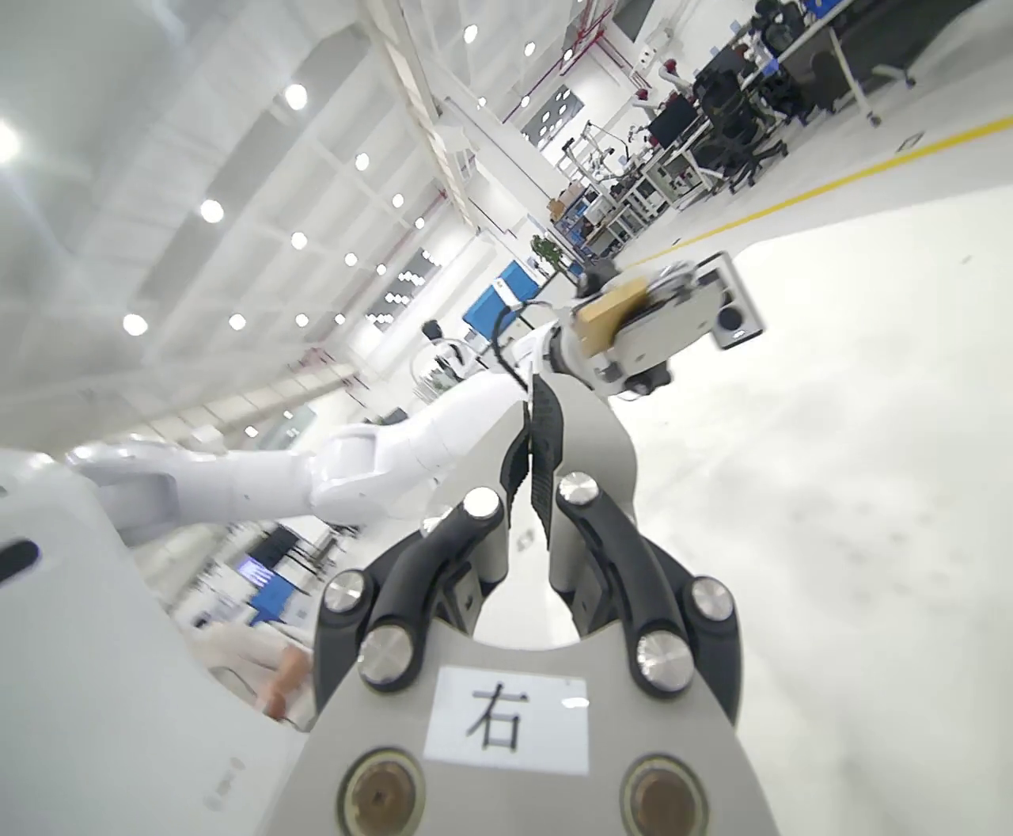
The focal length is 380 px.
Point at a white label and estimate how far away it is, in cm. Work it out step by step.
Pixel: (491, 718)
Edge pixels: (432, 713), (587, 728)
Size in pixels = √((587 - 432)² + (728 - 713)²) = 156 px
Real size ≈ 2.7 cm
Depth = focal length × real size / size in pixels = 380 × 2.7 / 156 = 6.6 cm
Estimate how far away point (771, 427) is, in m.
0.34
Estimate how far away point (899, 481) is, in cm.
22.3
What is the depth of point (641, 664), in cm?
6.7
